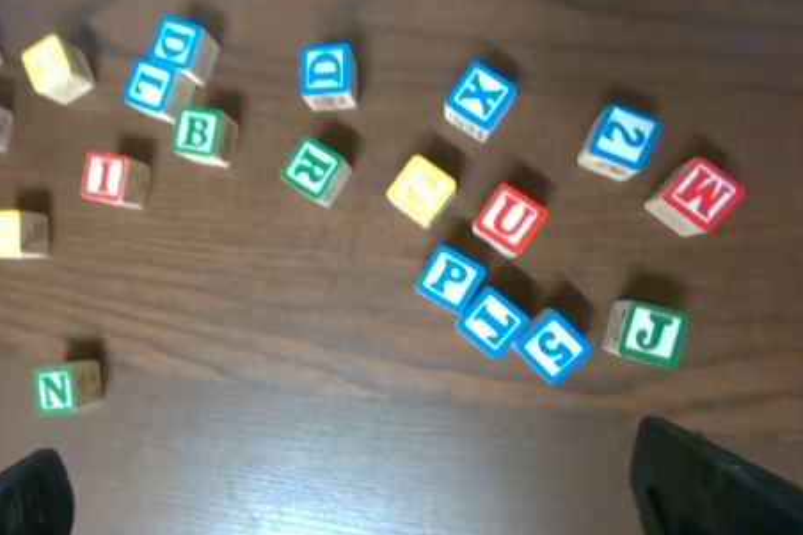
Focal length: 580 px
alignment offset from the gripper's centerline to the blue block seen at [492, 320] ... 8.8 centimetres right, then 8.8 centimetres down
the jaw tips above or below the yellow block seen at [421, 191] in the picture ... below
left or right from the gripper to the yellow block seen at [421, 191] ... right
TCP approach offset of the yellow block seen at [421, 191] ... 25.0 centimetres
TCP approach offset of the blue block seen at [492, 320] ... 21.0 centimetres
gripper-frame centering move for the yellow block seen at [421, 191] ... 5.0 centimetres right, then 2.5 centimetres down
